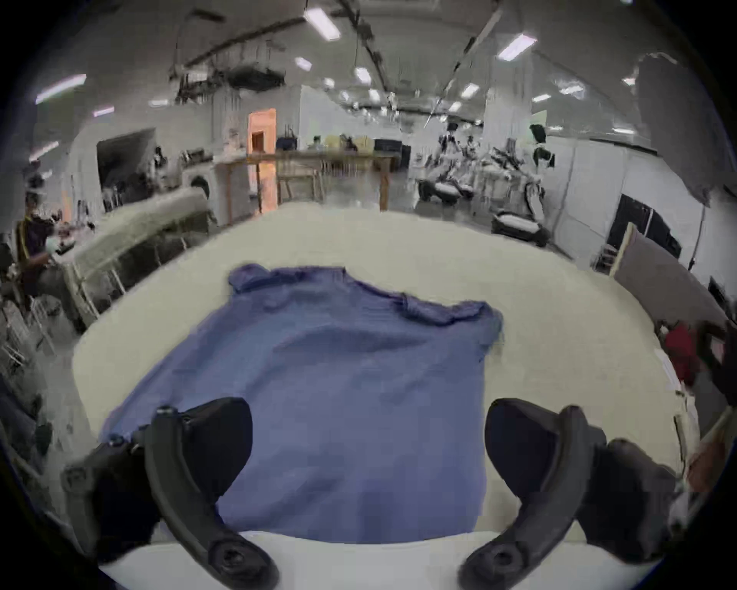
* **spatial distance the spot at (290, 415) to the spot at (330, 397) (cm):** 5.3
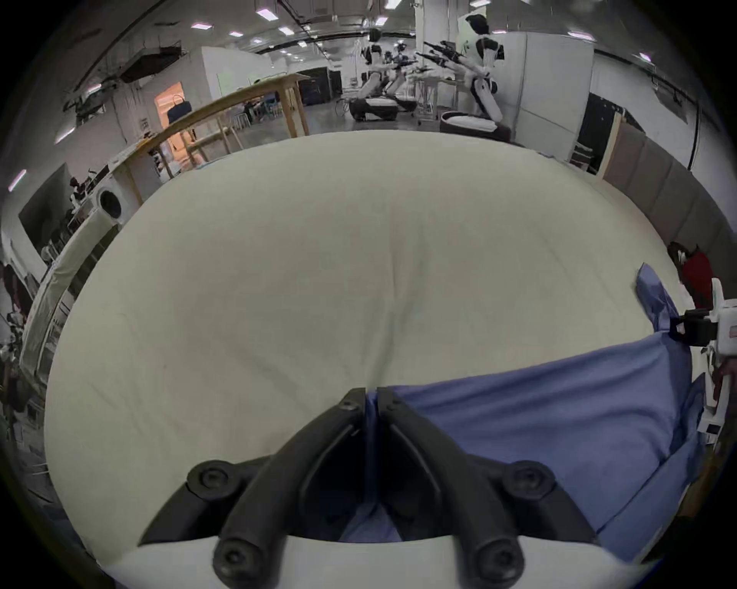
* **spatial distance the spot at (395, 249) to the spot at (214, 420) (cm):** 23.2
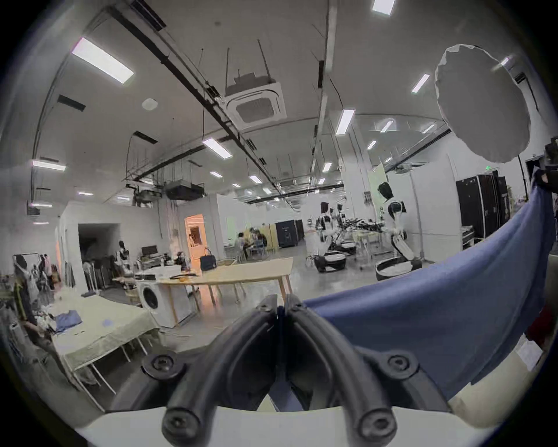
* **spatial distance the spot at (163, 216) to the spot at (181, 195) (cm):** 152.4
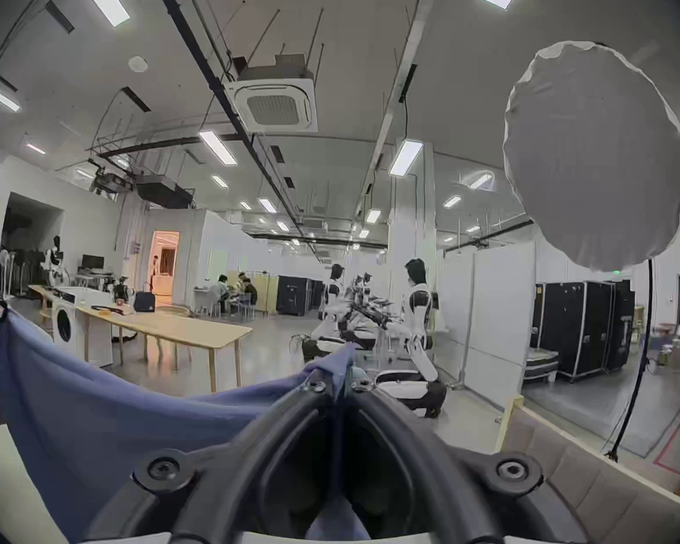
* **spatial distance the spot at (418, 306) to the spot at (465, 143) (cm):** 540.6
